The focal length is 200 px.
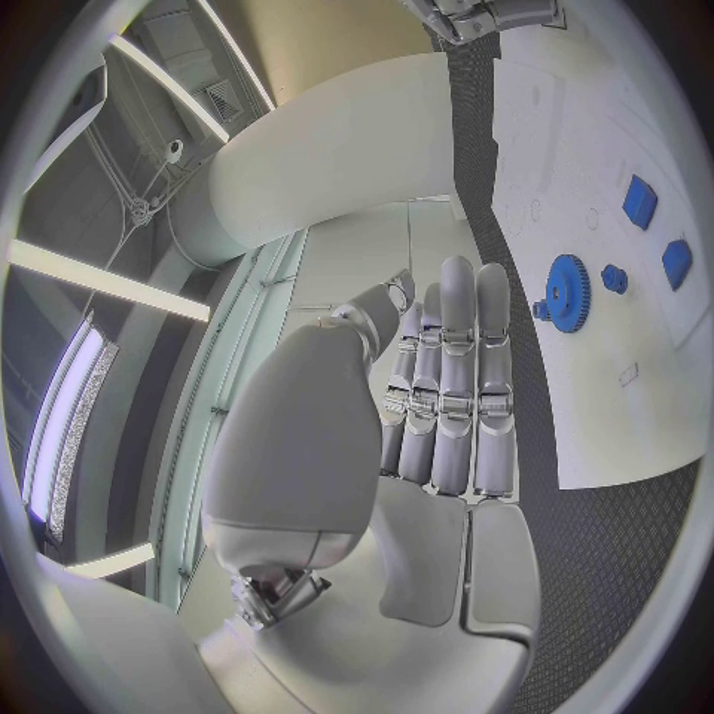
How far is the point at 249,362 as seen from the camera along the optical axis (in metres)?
1.56

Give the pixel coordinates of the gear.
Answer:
(567, 287)

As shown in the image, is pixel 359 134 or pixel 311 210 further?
pixel 311 210

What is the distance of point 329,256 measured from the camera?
4.982 ft

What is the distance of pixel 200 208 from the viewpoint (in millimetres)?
1114

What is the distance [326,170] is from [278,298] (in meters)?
1.05

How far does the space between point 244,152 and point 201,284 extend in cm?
107.9

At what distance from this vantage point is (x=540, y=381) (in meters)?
0.21

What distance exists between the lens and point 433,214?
1.39 meters

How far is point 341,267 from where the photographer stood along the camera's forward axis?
1426 millimetres

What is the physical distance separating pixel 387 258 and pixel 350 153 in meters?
0.60

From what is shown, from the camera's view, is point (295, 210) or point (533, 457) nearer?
point (533, 457)

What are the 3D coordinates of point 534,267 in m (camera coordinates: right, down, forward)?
(0.223, -0.094, 0.194)

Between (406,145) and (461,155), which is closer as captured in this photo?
(461,155)

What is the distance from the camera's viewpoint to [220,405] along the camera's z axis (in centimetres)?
137.1

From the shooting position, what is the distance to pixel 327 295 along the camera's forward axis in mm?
1347

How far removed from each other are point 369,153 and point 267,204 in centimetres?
76.4

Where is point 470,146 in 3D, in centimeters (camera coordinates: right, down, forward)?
(24.4, -37.8, 31.8)
